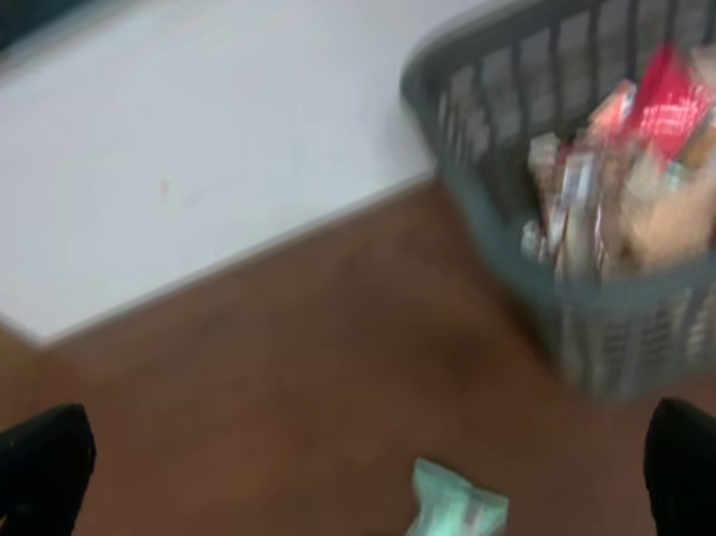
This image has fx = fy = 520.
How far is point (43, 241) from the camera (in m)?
0.702
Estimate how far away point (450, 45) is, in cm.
44.1
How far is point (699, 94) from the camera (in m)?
0.426
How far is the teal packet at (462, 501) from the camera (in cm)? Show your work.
Actual span ≈ 7.7 cm
Edges: (419, 497), (507, 507)
Span in the image = √((507 - 419)² + (507 - 497)²) = 89 px
Depth = focal length × actual span / span in the image = 520 × 7.7 / 89 = 45.0 cm
